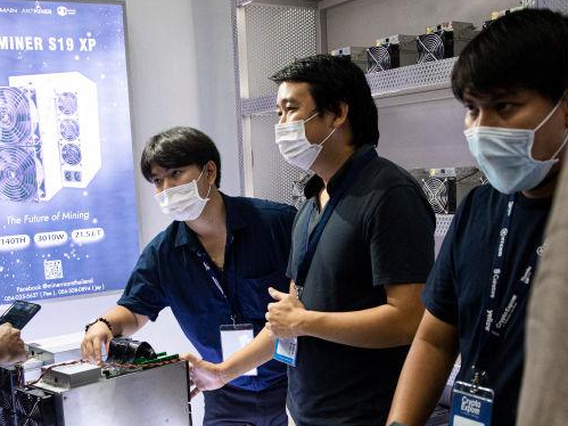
### From the camera, how far is the lanyard seen at (495, 288)?
A. 0.75 metres
B. 5.00 metres
C. 2.65 metres
D. 1.41 metres
D.

